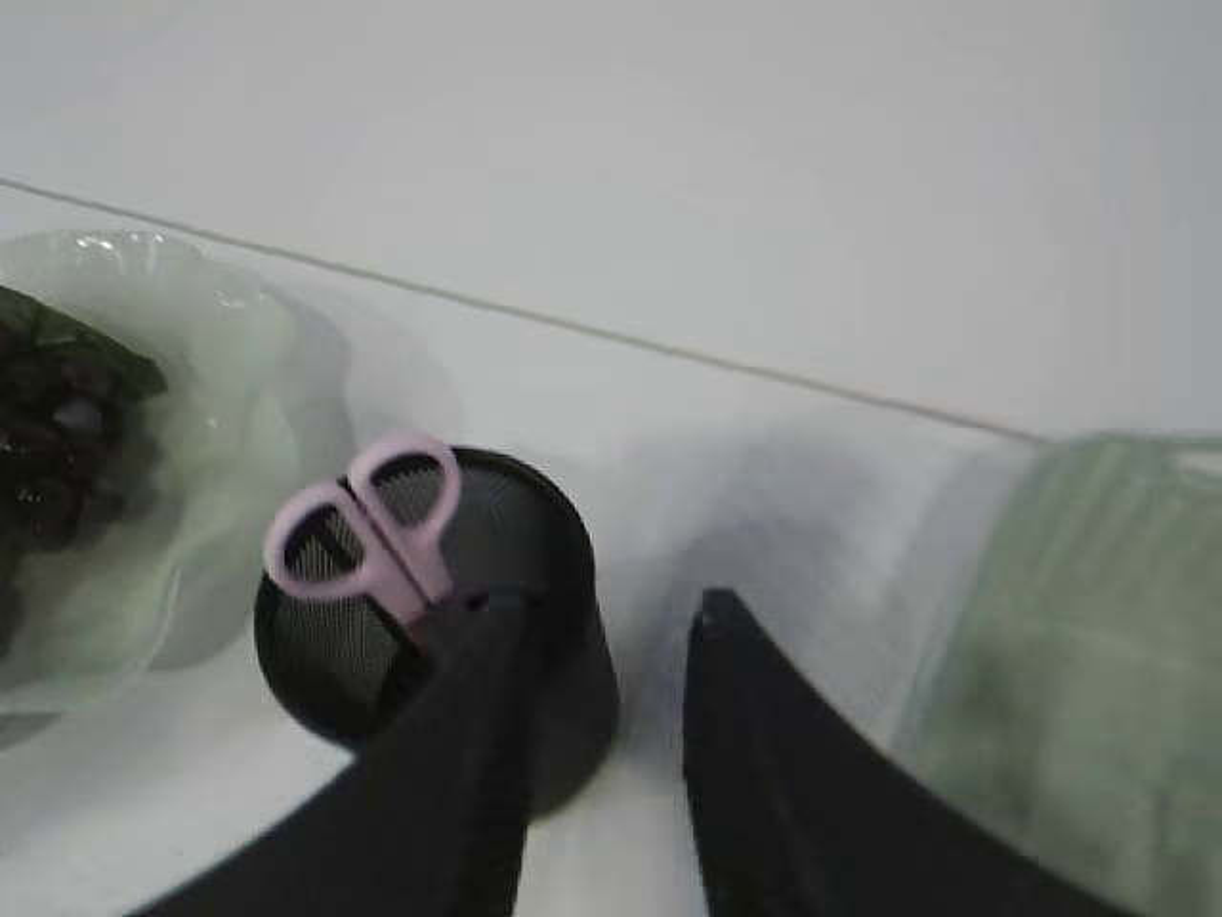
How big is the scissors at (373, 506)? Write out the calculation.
True size ≈ 4.4 cm
Opposite edges: (349, 596), (393, 436)
Size in pixels = √((393 − 349)² + (596 − 436)²) = 166 px
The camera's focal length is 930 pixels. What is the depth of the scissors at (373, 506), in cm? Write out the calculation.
Depth = focal length × true size ÷ size in pixels = 930 × 4.4 ÷ 166 = 24.7 cm
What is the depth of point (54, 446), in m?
0.33
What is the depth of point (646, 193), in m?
0.45
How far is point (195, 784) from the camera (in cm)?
30.8
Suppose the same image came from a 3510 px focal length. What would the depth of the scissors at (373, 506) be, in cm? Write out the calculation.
Depth = focal length × true size ÷ size in pixels = 3510 × 4.4 ÷ 166 = 93.0 cm
